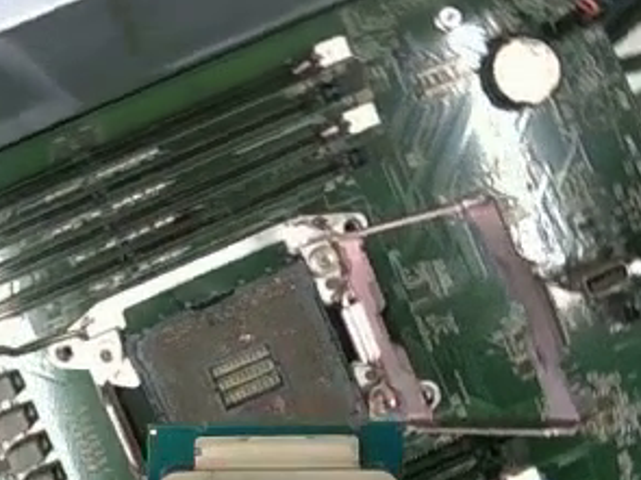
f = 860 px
The open socket @ 240,359 has a depth from the camera of 25.9 centimetres.
The surface at 311,444 has a depth from the camera of 15.1 centimetres.
The surface at 355,300 has a depth from the camera of 25.9 centimetres.
The surface at 448,383 has a depth from the camera of 27.2 centimetres.
The surface at 309,309 has a depth from the camera of 26.0 centimetres.
The surface at 455,285 has a depth from the camera of 27.1 centimetres.
The camera is separated from the surface at 463,203 by 27.0 centimetres.
